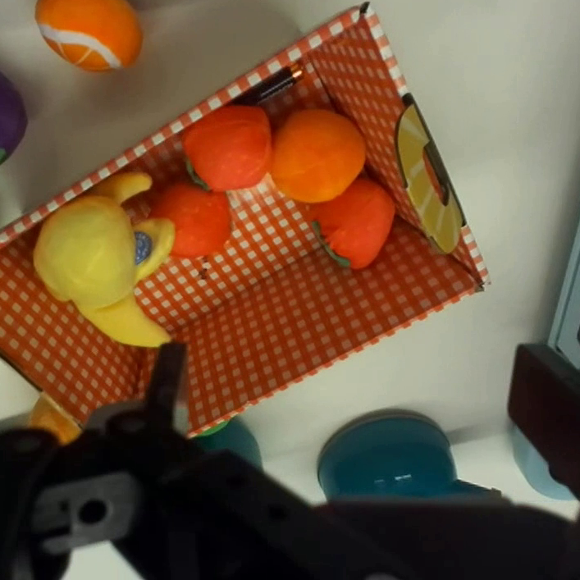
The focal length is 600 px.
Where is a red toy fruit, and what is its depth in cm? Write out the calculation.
Pixel: (198, 222)
Edges: (188, 182), (192, 258)
Size in pixels = √((192 - 188)² + (258 - 182)²) = 76 px
True size ≈ 4.6 cm
Depth = focal length × true size / size in pixels = 600 × 4.6 / 76 = 36.3 cm
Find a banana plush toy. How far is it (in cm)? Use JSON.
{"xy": [88, 252], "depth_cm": 30.2}
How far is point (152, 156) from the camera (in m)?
0.39
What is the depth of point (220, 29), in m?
0.36
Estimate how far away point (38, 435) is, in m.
0.11
